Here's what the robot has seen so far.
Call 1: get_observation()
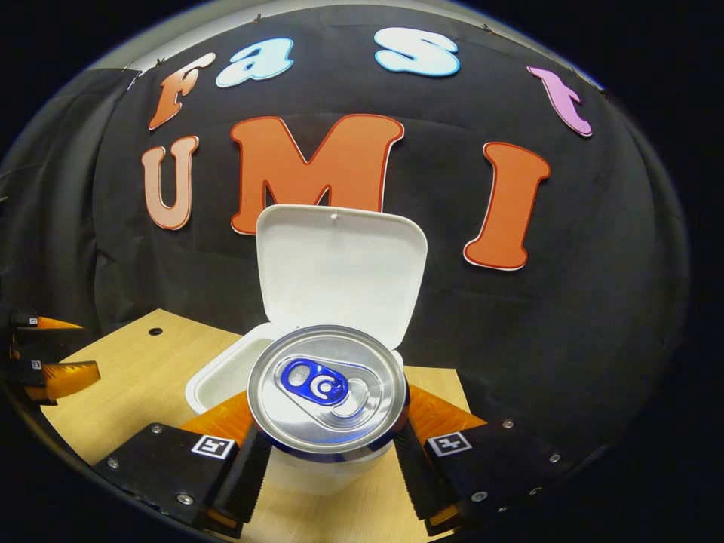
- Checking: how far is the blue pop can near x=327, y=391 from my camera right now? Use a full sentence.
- The distance from the camera to the blue pop can near x=327, y=391 is 8.8 cm.
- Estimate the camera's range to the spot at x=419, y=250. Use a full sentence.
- The range from the camera to the spot at x=419, y=250 is 23.0 cm.
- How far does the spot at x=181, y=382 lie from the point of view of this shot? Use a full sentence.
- Along the camera's viewing axis, the spot at x=181, y=382 is 42.4 cm out.
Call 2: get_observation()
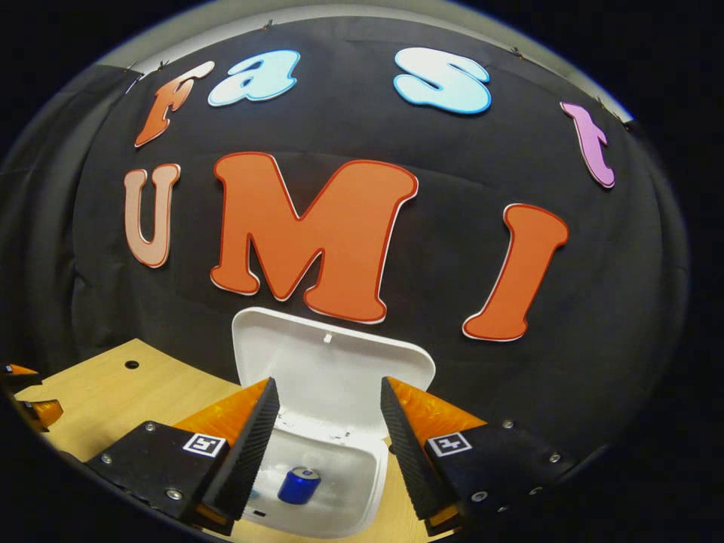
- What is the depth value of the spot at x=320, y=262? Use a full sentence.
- The depth of the spot at x=320, y=262 is 37.7 cm.
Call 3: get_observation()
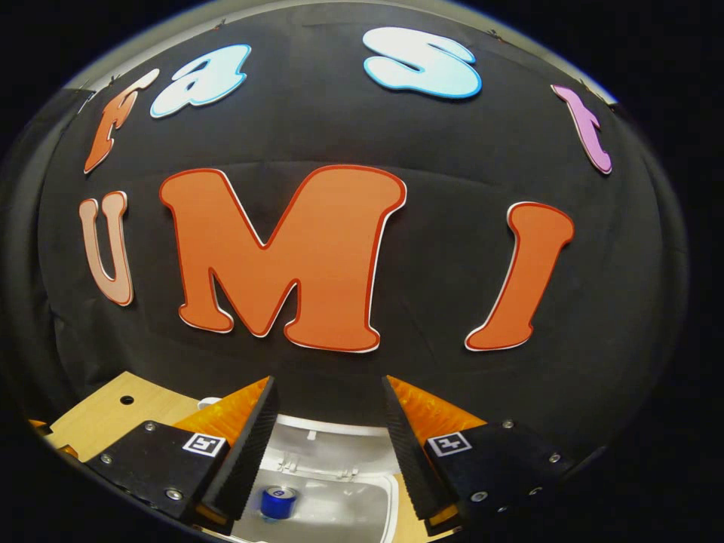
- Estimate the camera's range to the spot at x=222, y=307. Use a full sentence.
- The camera is separated from the spot at x=222, y=307 by 32.2 cm.
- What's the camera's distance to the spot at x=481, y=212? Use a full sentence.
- The spot at x=481, y=212 lies at roughly 28.9 cm from the camera.
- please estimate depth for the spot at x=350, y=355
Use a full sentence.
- As far as I can tell, the spot at x=350, y=355 is 36.0 cm from the camera.
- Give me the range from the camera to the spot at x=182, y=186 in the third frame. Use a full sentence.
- From where the picture was taken, the spot at x=182, y=186 in the third frame is about 25.4 cm away.
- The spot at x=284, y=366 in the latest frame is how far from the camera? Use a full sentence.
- The spot at x=284, y=366 in the latest frame is at a depth of 36.8 cm.
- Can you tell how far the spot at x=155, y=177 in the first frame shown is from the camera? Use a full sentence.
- The z-distance from the camera to the spot at x=155, y=177 in the first frame shown is 43.9 cm.
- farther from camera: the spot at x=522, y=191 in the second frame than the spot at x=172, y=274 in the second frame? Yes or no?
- No
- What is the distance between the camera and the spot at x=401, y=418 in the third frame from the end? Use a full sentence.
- The z-distance from the camera to the spot at x=401, y=418 in the third frame from the end is 8.5 cm.
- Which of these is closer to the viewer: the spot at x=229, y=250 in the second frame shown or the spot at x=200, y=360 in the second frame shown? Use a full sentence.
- The nearer to the camera, of the spot at x=229, y=250 in the second frame shown and the spot at x=200, y=360 in the second frame shown, is the spot at x=229, y=250 in the second frame shown.
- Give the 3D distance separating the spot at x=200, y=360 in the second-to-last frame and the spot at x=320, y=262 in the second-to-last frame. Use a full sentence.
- Measured in 3D, the distance from the spot at x=200, y=360 in the second-to-last frame to the spot at x=320, y=262 in the second-to-last frame is 49.1 cm.
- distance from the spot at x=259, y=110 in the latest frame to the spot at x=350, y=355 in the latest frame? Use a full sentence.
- The real-world distance between the spot at x=259, y=110 in the latest frame and the spot at x=350, y=355 in the latest frame is approximately 43.2 cm.
